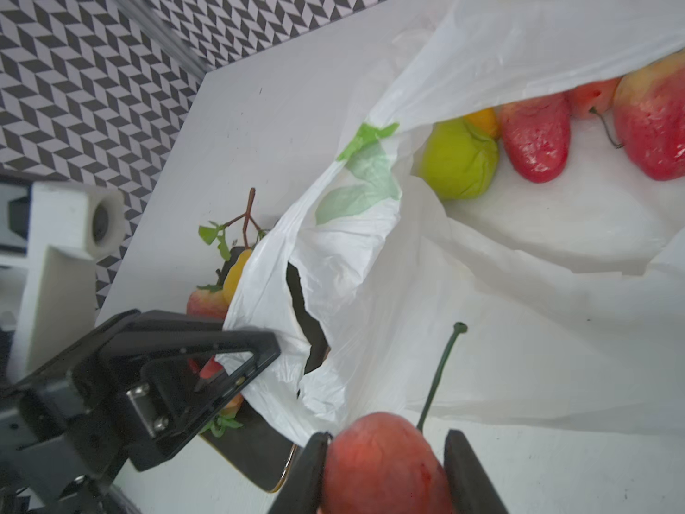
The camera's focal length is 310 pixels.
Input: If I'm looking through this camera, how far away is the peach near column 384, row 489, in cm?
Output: 6.9 centimeters
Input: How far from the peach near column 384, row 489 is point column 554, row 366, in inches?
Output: 7.2 inches
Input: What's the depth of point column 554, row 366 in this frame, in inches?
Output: 7.8 inches
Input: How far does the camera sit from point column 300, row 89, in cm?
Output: 46.8 centimeters
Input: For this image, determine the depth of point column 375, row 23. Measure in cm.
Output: 42.8 centimeters
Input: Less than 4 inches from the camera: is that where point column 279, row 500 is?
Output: Yes
